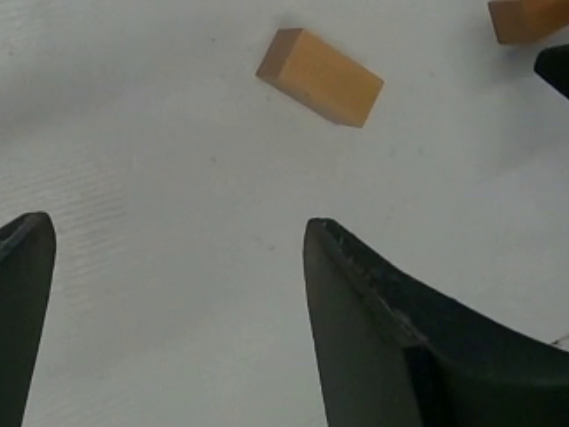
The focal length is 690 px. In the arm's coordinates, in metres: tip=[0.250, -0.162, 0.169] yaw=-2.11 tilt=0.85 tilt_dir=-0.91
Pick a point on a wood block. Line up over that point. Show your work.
Wood block: pixel (306, 69)
Where the gripper would land: (53, 155)
Gap right in the picture ≈ 0.106 m
Gap up in the picture ≈ 0.038 m
Picture right, in the arm's axes = (cos(yaw), sin(yaw)) = (cos(-2.11), sin(-2.11)) = (-0.513, -0.858)
Picture up, in the arm's axes = (-sin(yaw), cos(yaw)) = (0.858, -0.513)
Move = gap right * picture right + gap up * picture up = 0.106 * (-0.513, -0.858) + 0.038 * (0.858, -0.513) = (-0.022, -0.110) m
Goal = tip + move = (0.250, -0.162) + (-0.022, -0.110) = (0.228, -0.272) m
Length of the move = sqrt((-0.022)^2 + (-0.110)^2) = 0.112 m
Already lined up (within 0.02 m)? 0.112 >= 0.02, so no
